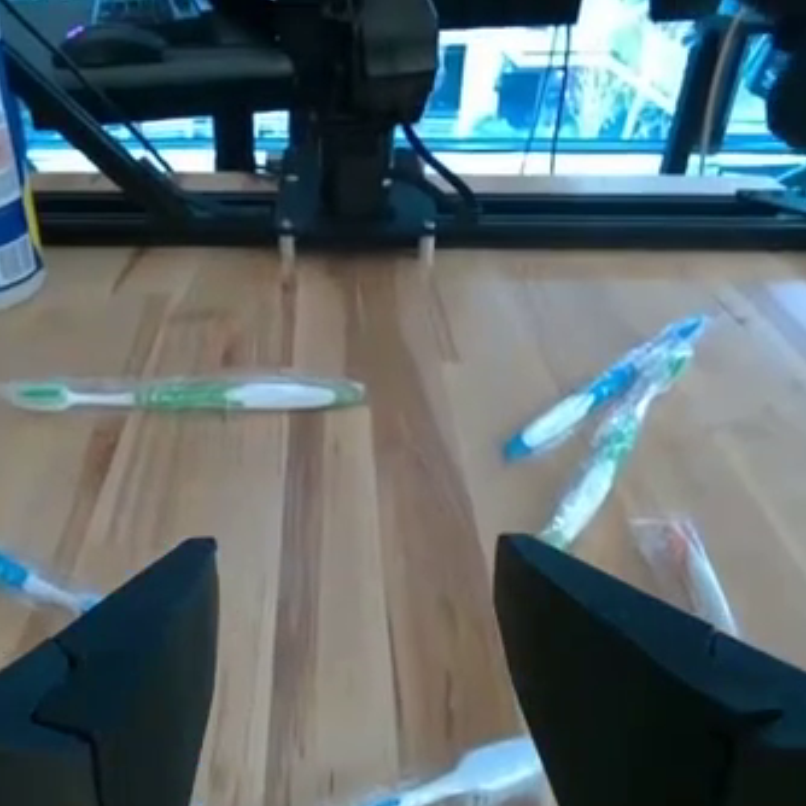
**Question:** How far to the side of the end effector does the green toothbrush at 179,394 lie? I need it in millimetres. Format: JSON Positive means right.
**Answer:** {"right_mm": -75}

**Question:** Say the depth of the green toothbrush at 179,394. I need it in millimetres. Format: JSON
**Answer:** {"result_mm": 432}

